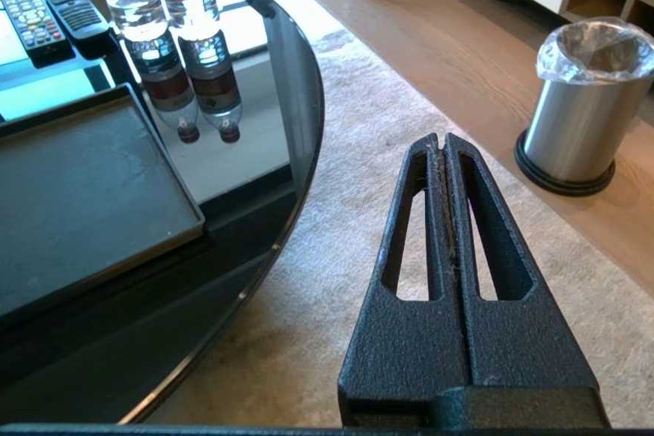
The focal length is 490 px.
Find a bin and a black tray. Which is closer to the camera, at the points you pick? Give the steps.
Bin: pixel (581, 109), depth: about 94.2 cm
Black tray: pixel (46, 200), depth: about 46.5 cm
Compare the depths: 46.5 < 94.2
Closer: black tray
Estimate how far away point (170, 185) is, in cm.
48.4
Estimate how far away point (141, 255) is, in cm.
41.8
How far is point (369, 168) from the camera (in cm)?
111.8
